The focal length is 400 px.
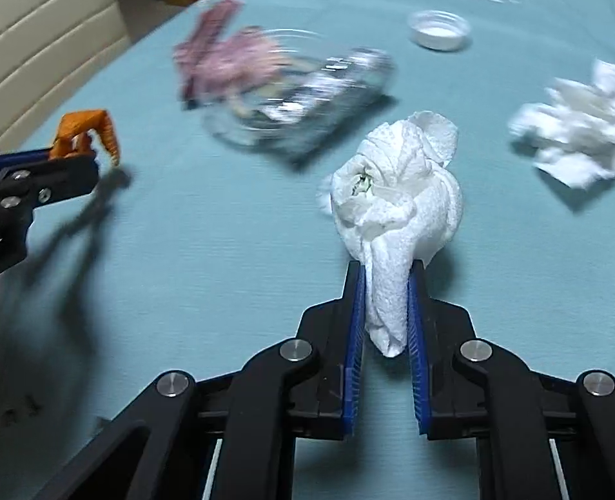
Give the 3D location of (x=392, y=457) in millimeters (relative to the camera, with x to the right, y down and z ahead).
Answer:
(24, 69, 116)

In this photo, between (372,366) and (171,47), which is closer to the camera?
(372,366)

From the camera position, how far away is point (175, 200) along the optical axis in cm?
18.4

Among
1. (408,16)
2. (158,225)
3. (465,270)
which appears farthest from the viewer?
(408,16)

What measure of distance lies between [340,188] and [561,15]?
28.9 cm

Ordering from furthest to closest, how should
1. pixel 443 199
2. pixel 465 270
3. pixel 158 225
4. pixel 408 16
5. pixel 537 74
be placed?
1. pixel 408 16
2. pixel 537 74
3. pixel 158 225
4. pixel 465 270
5. pixel 443 199

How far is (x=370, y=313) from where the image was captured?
116mm

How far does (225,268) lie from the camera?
161 millimetres

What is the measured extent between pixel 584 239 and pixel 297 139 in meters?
0.137

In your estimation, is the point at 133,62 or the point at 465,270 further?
the point at 133,62

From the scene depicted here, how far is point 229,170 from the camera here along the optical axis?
0.190 meters

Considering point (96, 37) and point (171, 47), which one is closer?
point (171, 47)

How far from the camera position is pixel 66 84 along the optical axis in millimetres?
523

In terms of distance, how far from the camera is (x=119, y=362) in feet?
0.474

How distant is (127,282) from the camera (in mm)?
164

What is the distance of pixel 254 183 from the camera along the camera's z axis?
18.3 cm

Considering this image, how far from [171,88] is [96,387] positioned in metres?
0.186

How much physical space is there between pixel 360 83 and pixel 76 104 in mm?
220

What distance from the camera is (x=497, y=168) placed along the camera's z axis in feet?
0.554

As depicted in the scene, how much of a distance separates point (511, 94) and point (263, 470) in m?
0.225

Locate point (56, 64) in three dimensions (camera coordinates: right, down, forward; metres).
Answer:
(-0.418, -0.261, 0.492)

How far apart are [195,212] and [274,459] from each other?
0.456 feet

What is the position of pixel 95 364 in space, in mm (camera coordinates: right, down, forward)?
(-90, 51, 145)
